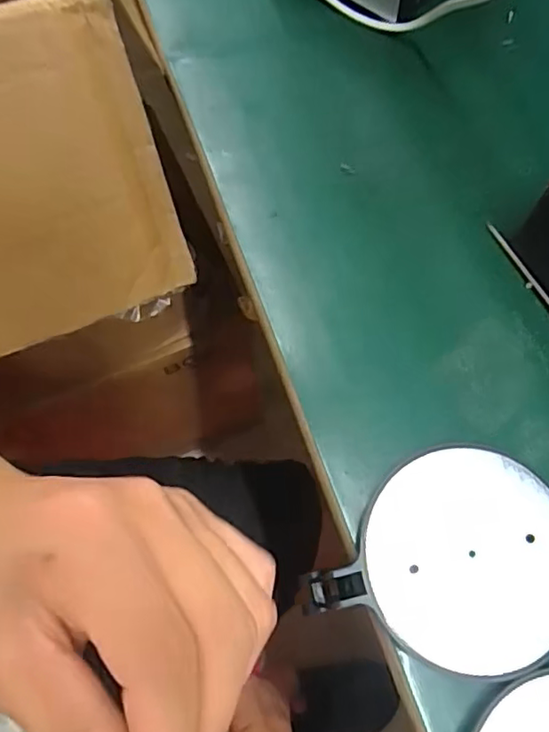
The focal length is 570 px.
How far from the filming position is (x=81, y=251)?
379 millimetres

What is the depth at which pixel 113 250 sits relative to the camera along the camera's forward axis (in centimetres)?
38.8

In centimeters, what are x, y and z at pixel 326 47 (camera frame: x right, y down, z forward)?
(3.7, -20.7, 37.8)

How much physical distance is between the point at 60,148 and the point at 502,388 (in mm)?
277

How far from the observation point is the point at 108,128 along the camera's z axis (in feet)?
1.11

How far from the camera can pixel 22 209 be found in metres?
0.35

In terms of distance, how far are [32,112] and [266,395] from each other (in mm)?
555

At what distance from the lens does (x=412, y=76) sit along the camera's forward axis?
36.0cm

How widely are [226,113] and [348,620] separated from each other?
0.77 metres

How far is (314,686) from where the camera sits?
0.85 metres

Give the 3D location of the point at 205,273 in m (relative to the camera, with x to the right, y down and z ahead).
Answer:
(-0.073, -0.102, 0.656)

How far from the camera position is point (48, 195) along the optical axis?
0.35 m

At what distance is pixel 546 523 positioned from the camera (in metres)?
0.25

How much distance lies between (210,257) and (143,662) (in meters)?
0.56

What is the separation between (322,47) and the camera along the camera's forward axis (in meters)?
0.38

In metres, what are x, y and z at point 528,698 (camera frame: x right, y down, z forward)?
(0.106, 0.139, 0.226)

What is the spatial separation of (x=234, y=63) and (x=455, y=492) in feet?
0.99

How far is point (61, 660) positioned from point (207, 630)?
0.04 m
